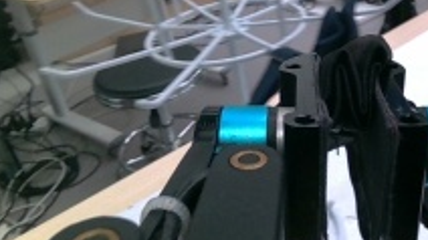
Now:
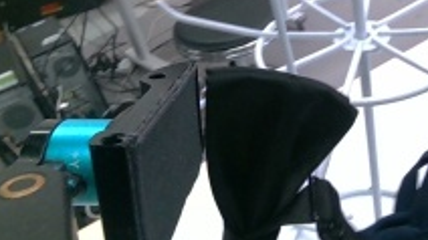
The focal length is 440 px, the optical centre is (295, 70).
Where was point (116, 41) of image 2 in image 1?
[31, 99]
